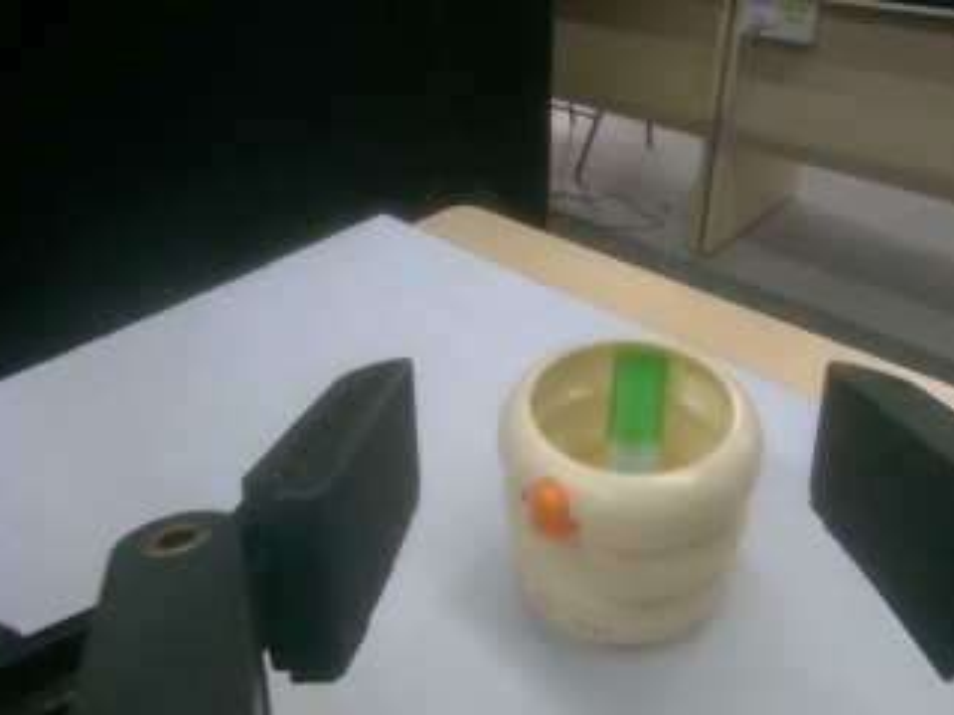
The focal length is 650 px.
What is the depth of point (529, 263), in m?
0.571
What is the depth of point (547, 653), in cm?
27.3
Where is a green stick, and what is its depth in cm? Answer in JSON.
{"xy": [639, 406], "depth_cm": 27.5}
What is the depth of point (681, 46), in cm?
163.2
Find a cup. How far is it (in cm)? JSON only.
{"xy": [630, 499], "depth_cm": 21.8}
